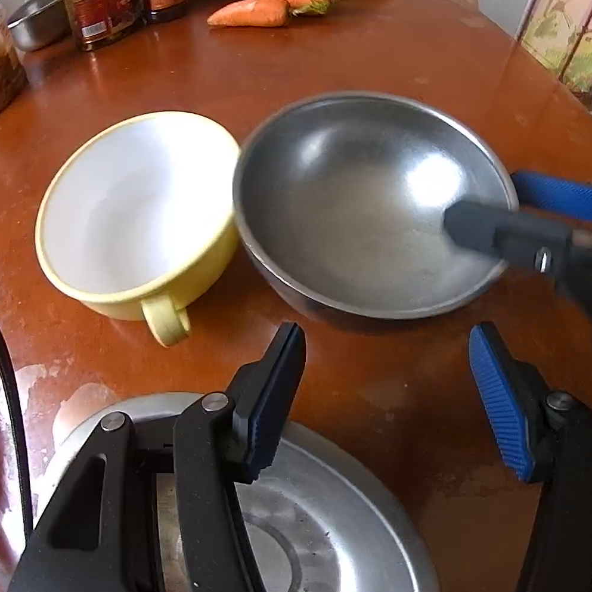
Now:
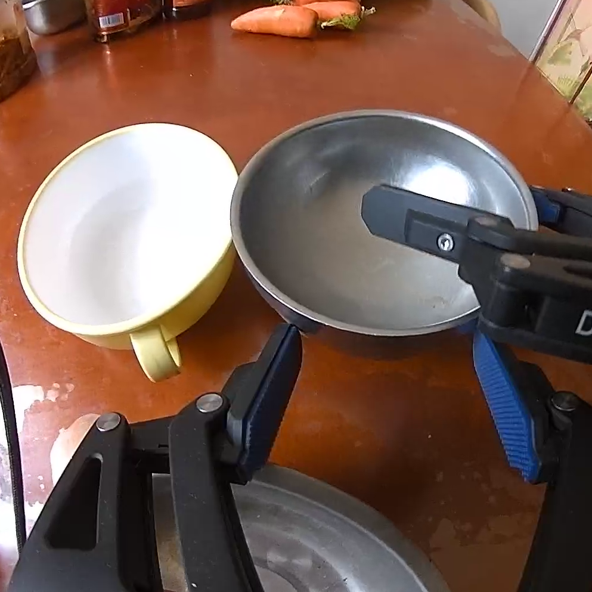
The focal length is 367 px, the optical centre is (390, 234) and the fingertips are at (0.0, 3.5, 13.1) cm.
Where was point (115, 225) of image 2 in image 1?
[126, 206]
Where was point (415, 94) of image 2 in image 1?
[393, 72]
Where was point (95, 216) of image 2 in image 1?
[108, 200]
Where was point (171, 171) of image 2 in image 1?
[177, 153]
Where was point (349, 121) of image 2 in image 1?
[328, 104]
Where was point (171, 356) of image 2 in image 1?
[181, 322]
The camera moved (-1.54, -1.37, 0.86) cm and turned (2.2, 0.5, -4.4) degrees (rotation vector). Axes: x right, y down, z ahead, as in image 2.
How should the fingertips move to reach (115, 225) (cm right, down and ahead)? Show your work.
Same point in image 1: (126, 206)
Lens distortion: too large to triangulate
Estimated depth ≈ 15.3 cm
Right of the camera ≈ -14.4 cm
Down from the camera ≈ -0.5 cm
Offset = (right, down, depth) − fingertips = (-14.4, -0.5, 15.3) − (0.0, 3.5, 13.1) = (-14.4, -4.0, 2.2) cm
Is that point where the fingertips would close? no
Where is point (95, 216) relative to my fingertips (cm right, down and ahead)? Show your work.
Same point in image 1: (108, 200)
Lens distortion: too large to triangulate
Estimated depth ≈ 14.9 cm
Right of the camera ≈ -15.8 cm
Down from the camera ≈ -1.0 cm
Offset = (right, down, depth) − fingertips = (-15.8, -1.0, 14.9) − (0.0, 3.5, 13.1) = (-15.8, -4.5, 1.8) cm
Is that point where the fingertips would close? no
